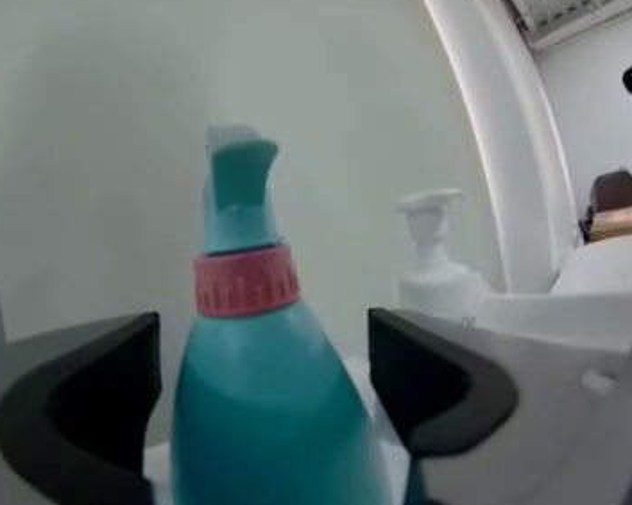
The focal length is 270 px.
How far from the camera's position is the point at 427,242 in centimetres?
16.4

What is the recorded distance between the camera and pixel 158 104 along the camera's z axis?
23.6cm

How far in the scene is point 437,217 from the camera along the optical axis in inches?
6.20

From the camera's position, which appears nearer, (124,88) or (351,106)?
(124,88)

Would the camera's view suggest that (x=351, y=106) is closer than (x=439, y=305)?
No

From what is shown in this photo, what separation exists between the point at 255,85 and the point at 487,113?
971 mm

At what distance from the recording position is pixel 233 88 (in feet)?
0.971

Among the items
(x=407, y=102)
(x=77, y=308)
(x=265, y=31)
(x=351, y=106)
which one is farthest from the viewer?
(x=407, y=102)

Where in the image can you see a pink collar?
[247,283]

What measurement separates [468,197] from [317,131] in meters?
0.599

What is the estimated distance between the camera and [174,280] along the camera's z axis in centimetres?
25.7

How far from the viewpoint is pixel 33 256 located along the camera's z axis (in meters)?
0.168

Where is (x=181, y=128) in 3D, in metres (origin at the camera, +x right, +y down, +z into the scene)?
(-0.150, -0.136, 0.255)

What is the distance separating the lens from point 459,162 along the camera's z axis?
2.483 feet

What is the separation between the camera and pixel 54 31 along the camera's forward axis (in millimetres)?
144

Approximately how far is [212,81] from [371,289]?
0.390 metres

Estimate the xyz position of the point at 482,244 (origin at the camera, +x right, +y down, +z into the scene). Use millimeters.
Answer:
(531, -6, 833)

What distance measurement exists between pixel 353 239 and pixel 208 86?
30.5 centimetres
